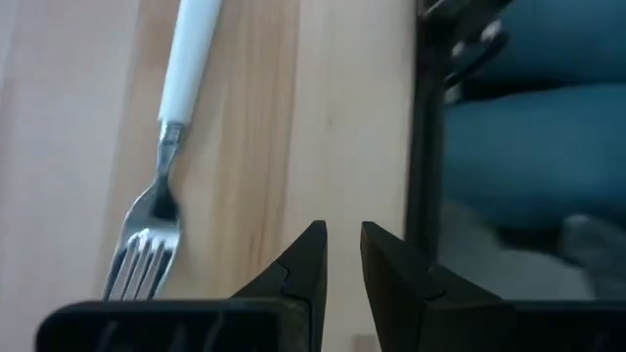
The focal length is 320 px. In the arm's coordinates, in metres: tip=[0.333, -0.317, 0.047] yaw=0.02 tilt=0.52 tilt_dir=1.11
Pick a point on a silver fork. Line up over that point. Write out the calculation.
Silver fork: pixel (149, 242)
Going straight down, the gripper lands at: (312, 227)
Offset right in the image ≈ -0.073 m
Offset up in the image ≈ -0.006 m
Image right, in the arm's axes = (cos(yaw), sin(yaw)) = (cos(0.02), sin(0.02)) = (1.000, 0.020)
Image up, in the arm's axes = (-sin(yaw), cos(yaw)) = (-0.020, 1.000)
Move = offset right · image right + offset up · image up = -0.073 · (1.000, 0.020) + (-0.006) · (-0.020, 1.000) = (-0.073, -0.007) m
Goal = tip + move = (0.333, -0.317) + (-0.073, -0.007) = (0.260, -0.324) m
Distance to move = √((-0.073)² + (-0.007)²) = 0.073 m
Lined up already (within 0.02 m)? 0.073 ≥ 0.02, so no
